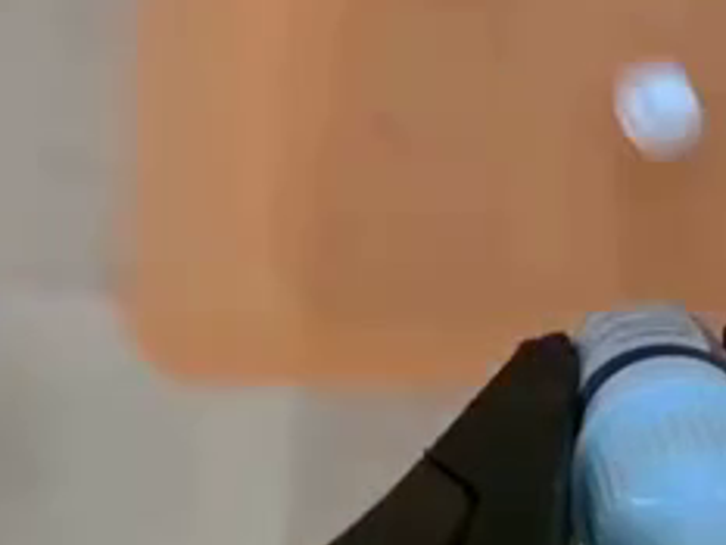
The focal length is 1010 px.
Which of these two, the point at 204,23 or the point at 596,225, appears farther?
the point at 204,23

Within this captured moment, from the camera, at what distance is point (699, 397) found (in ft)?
0.253

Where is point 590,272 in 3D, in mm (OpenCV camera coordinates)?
(56, 0, 244)

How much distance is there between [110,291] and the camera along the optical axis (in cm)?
26.9

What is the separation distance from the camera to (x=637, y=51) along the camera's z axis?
24.2cm

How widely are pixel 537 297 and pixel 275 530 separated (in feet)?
0.281

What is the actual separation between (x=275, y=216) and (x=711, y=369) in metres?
0.185

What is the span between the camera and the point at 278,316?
260 mm

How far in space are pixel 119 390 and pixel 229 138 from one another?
0.224 ft

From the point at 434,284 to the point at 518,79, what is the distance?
55mm

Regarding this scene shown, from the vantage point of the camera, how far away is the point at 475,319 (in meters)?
0.250

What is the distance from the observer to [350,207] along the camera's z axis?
257mm

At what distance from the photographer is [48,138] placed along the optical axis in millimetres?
272

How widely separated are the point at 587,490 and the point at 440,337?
0.578ft

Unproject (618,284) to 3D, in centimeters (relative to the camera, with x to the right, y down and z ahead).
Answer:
(6.3, 0.3, 24.3)

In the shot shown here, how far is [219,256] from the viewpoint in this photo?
264 millimetres

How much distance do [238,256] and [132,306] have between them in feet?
0.096

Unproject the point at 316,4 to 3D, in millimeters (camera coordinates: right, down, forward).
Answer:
(-11, -69, 259)

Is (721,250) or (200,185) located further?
(200,185)

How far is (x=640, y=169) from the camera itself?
242 millimetres

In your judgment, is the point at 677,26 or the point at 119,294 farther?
the point at 119,294
